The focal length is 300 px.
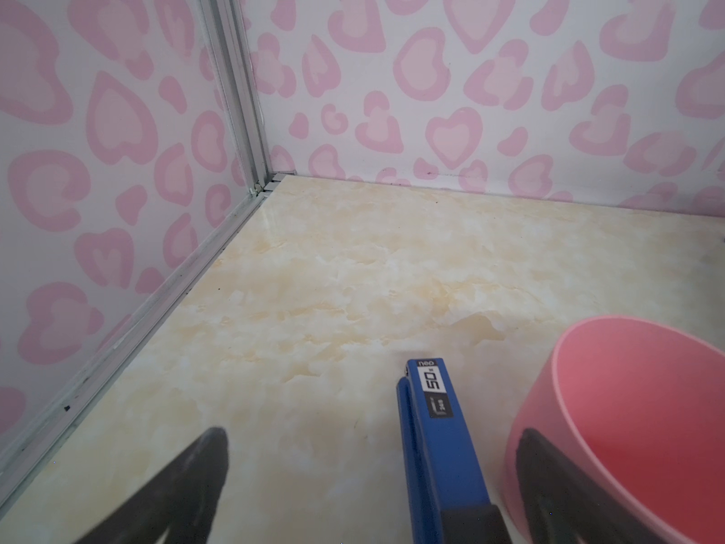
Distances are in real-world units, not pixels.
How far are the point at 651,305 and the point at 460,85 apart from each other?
300 mm

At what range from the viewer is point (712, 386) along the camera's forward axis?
0.12 meters

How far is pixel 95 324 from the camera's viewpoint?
291mm

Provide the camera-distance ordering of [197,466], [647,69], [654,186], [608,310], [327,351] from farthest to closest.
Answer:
[654,186] > [647,69] > [608,310] > [327,351] > [197,466]

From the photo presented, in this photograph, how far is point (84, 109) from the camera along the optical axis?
259mm

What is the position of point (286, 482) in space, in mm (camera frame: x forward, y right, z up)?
(177, -44, -114)

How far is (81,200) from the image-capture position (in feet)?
0.88

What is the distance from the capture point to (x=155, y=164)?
0.33 metres

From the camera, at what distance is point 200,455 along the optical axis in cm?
8.2

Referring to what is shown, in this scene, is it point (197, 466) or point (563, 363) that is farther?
point (563, 363)

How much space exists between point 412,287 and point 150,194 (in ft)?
0.96

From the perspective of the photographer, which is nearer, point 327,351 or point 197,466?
point 197,466

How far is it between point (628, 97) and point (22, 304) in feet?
2.01

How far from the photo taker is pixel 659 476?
0.15 meters

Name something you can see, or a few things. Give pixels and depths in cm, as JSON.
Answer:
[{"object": "blue stapler", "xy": [434, 424], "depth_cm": 15.6}, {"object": "pink cup", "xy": [679, 424], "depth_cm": 13.7}]

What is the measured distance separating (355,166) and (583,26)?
0.991 feet

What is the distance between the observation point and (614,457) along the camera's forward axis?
165 mm

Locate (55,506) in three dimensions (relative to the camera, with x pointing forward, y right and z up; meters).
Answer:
(0.172, -0.171, -0.123)
